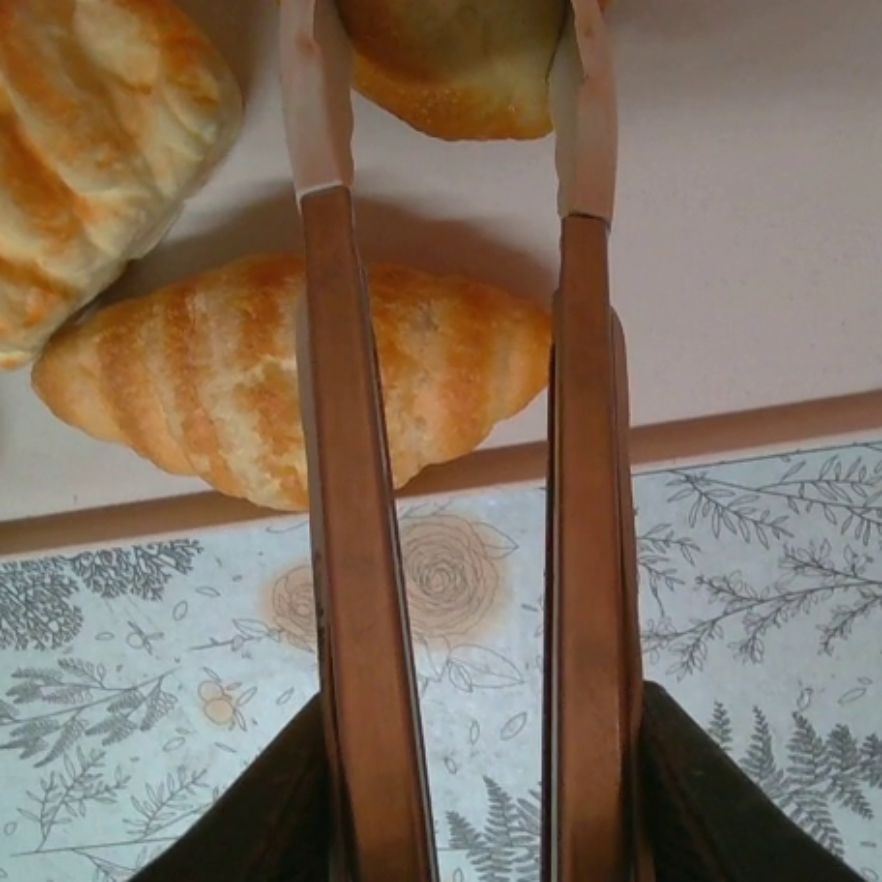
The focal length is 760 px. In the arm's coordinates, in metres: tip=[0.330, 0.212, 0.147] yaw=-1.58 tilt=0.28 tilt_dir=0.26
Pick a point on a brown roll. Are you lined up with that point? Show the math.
Brown roll: at (445, 68)
Spot straight below the gripper: (482, 723)
Error right in the picture: about -0.008 m
Error up in the picture: about 0.091 m
Picture right, in the arm's axes = (cos(yaw), sin(yaw)) = (cos(-1.58), sin(-1.58)) = (-0.009, -1.000)
Picture up, in the arm's axes = (-sin(yaw), cos(yaw)) = (1.000, -0.009)
Move = error right * picture right + error up * picture up = -0.008 * (-0.009, -1.000) + 0.091 * (1.000, -0.009) = (0.091, 0.007) m
New position = tip + move = (0.330, 0.212) + (0.091, 0.007) = (0.421, 0.219) m
Length of the move = sqrt(0.091^2 + 0.007^2) = 0.091 m
Lined up (within 0.02 m)? 0.091 >= 0.02, so no
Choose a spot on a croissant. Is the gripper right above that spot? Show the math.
Croissant: at (281, 378)
Spot straight below the gripper: (482, 723)
Error right in the picture: about -0.052 m
Error up in the picture: about 0.038 m
Picture right, in the arm's axes = (cos(yaw), sin(yaw)) = (cos(-1.58), sin(-1.58)) = (-0.009, -1.000)
Picture up, in the arm's axes = (-sin(yaw), cos(yaw)) = (1.000, -0.009)
Move = error right * picture right + error up * picture up = -0.052 * (-0.009, -1.000) + 0.038 * (1.000, -0.009) = (0.038, 0.052) m
New position = tip + move = (0.330, 0.212) + (0.038, 0.052) = (0.368, 0.264) m
Length of the move = sqrt(0.038^2 + 0.052^2) = 0.064 m
Lined up (within 0.02 m)? 0.064 >= 0.02, so no
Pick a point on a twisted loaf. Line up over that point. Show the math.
Twisted loaf: at (29, 175)
Spot straight below the gripper: (482, 723)
Error right in the picture: about -0.109 m
Error up in the picture: about 0.085 m
Picture right, in the arm's axes = (cos(yaw), sin(yaw)) = (cos(-1.58), sin(-1.58)) = (-0.009, -1.000)
Picture up, in the arm's axes = (-sin(yaw), cos(yaw)) = (1.000, -0.009)
Move = error right * picture right + error up * picture up = -0.109 * (-0.009, -1.000) + 0.085 * (1.000, -0.009) = (0.086, 0.108) m
New position = tip + move = (0.330, 0.212) + (0.086, 0.108) = (0.416, 0.320) m
Length of the move = sqrt(0.086^2 + 0.108^2) = 0.138 m
Lined up before moving (within 0.02 m)? 0.138 >= 0.02, so no
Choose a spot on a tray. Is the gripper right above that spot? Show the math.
Tray: at (813, 233)
Spot straight below the gripper: (482, 723)
Error right in the picture: about 0.083 m
Error up in the picture: about 0.072 m
Picture right, in the arm's axes = (cos(yaw), sin(yaw)) = (cos(-1.58), sin(-1.58)) = (-0.009, -1.000)
Picture up, in the arm's axes = (-sin(yaw), cos(yaw)) = (1.000, -0.009)
Move = error right * picture right + error up * picture up = 0.083 * (-0.009, -1.000) + 0.072 * (1.000, -0.009) = (0.071, -0.084) m
New position = tip + move = (0.330, 0.212) + (0.071, -0.084) = (0.401, 0.128) m
Length of the move = sqrt(0.071^2 + (-0.084)^2) = 0.110 m
Lined up (within 0.02 m)? 0.110 >= 0.02, so no
